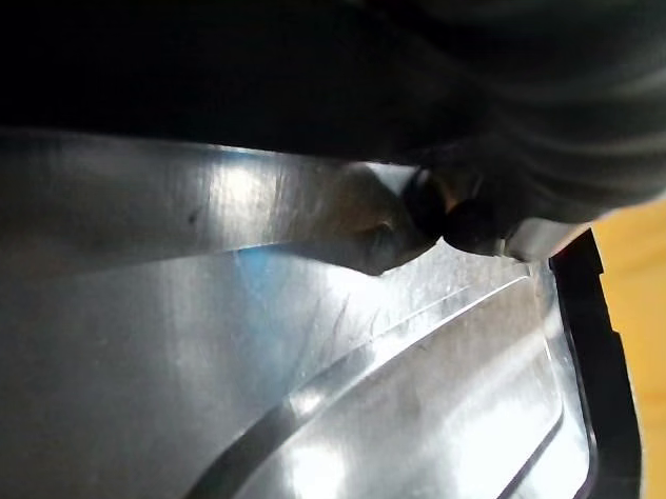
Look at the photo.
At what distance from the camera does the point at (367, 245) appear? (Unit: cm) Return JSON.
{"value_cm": 8.5}
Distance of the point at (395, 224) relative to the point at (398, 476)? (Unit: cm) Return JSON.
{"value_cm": 7.3}
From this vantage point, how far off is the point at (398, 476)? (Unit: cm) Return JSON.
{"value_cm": 8.8}
